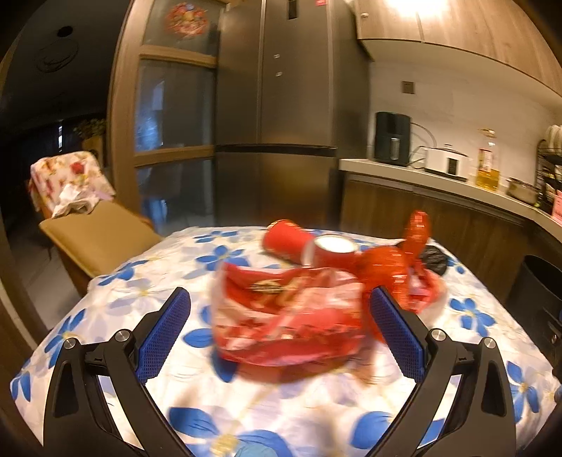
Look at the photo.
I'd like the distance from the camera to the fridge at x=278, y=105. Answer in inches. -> 33.6 in.
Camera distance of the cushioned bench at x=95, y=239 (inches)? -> 18.9 in.
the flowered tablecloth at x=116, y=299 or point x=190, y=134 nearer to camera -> The flowered tablecloth at x=116, y=299.
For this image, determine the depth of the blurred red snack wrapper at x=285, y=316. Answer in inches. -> 6.6 in.
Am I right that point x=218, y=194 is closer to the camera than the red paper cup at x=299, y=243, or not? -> No.
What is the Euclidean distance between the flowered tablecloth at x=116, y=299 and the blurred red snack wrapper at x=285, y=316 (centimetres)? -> 23.3 cm.
